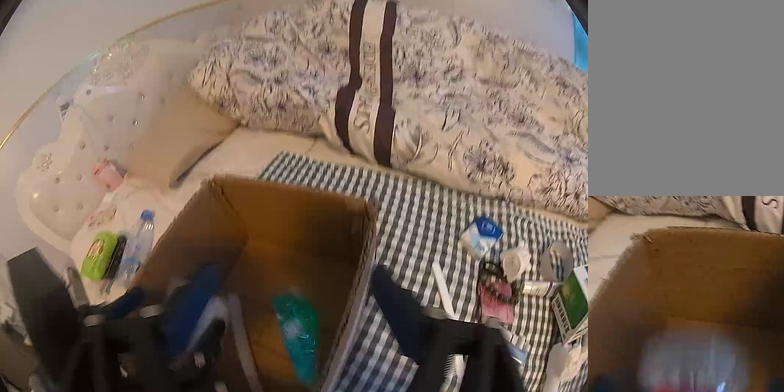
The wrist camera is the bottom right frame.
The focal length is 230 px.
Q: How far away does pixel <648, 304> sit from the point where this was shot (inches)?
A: about 10.1in
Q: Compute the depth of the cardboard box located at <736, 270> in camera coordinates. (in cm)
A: about 24.6cm
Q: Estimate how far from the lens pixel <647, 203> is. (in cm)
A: about 55.2cm
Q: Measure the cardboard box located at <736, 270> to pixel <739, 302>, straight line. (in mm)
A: about 49mm
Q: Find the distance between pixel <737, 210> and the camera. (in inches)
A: about 17.4in
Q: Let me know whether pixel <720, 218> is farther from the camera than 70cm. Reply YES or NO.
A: NO
